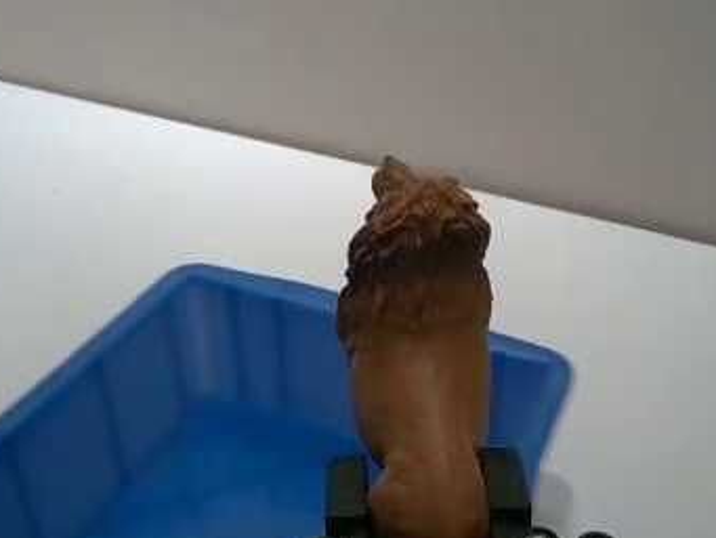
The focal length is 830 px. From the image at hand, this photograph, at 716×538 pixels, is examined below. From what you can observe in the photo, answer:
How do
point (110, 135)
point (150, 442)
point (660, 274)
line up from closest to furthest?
point (150, 442) → point (660, 274) → point (110, 135)

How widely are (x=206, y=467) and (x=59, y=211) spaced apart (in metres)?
0.265

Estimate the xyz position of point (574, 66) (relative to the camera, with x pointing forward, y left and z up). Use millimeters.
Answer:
(507, -135, 126)

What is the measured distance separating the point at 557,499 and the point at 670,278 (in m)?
0.190

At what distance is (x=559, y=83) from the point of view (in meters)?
0.517

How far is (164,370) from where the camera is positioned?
0.364m

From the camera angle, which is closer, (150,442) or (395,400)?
(395,400)

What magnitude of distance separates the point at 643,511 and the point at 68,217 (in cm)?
39.4

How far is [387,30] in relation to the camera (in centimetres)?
55.4

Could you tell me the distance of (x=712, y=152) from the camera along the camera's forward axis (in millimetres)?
490

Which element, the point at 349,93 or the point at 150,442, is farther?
the point at 349,93

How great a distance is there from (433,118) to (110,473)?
1.095 ft

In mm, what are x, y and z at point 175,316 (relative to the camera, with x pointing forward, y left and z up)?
(362, 78, -20)

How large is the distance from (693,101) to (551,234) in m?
0.116

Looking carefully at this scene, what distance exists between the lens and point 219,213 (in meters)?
0.550

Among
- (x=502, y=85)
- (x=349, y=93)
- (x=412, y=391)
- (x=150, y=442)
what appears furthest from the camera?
(x=349, y=93)

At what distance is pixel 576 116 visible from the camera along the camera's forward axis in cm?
52.1

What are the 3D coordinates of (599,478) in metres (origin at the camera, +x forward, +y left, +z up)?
(0.357, -0.106, -0.092)

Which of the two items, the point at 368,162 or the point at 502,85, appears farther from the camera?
the point at 368,162

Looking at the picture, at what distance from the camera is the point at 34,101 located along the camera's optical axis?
27.35 inches

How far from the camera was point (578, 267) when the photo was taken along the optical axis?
1.606 feet

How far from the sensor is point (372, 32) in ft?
1.837

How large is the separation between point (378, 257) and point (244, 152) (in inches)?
18.35
